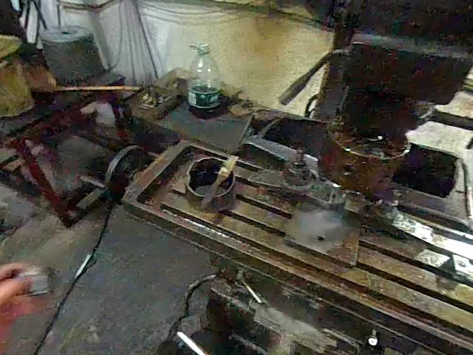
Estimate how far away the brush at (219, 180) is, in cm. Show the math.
Edge pixels: (235, 156), (202, 209)
Actual size across the line of sight ≈ 13.1 cm
Apparent size = √((235 - 202)² + (209 - 156)²) = 62 px
Focal length ≈ 280 px
Distance = focal length · actual size / apparent size = 280 · 13.1 / 62 = 59.2 cm
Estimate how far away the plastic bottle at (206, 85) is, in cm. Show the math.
Edge pixels: (204, 43), (204, 117)
Actual size across the line of sight ≈ 38.6 cm
Apparent size = 117 - 43 = 74 px
Distance = focal length · actual size / apparent size = 280 · 38.6 / 74 = 146.1 cm
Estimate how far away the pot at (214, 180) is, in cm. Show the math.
Edge pixels: (211, 156), (211, 212)
Actual size across the line of sight ≈ 11.7 cm
Apparent size = 212 - 156 = 56 px
Distance = focal length · actual size / apparent size = 280 · 11.7 / 56 = 58.5 cm
